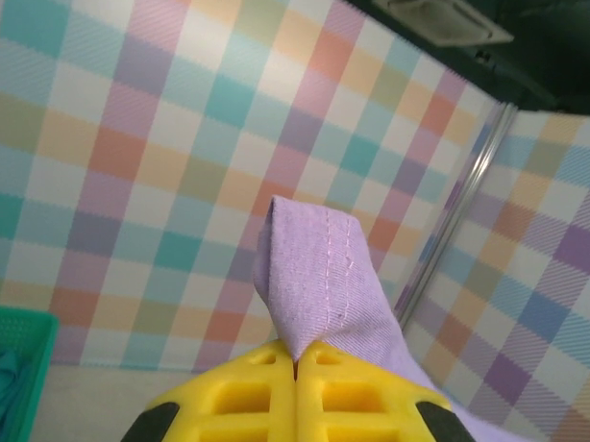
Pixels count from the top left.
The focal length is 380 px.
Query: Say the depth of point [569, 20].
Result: Somewhere near 3924 mm.
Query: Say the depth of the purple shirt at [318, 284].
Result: Somewhere near 94 mm.
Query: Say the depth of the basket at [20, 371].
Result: Somewhere near 698 mm.
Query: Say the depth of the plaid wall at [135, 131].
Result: Somewhere near 744 mm.
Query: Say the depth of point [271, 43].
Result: Somewhere near 779 mm.
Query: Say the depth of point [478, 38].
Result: Somewhere near 4561 mm.
